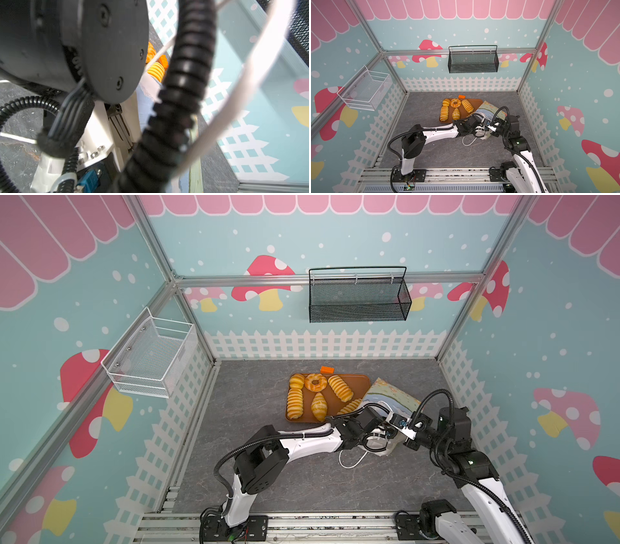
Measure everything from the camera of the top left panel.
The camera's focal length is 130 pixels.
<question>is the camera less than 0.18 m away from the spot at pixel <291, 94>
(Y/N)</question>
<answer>N</answer>
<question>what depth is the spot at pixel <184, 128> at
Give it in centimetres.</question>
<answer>Roughly 4.2 cm</answer>
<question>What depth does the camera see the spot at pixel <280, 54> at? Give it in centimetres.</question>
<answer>Roughly 42.3 cm</answer>
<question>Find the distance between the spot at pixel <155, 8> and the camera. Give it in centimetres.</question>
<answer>Roughly 65.1 cm</answer>
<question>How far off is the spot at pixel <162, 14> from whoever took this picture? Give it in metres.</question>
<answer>Roughly 0.638 m</answer>
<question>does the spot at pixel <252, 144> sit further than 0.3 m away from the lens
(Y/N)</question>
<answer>Y</answer>
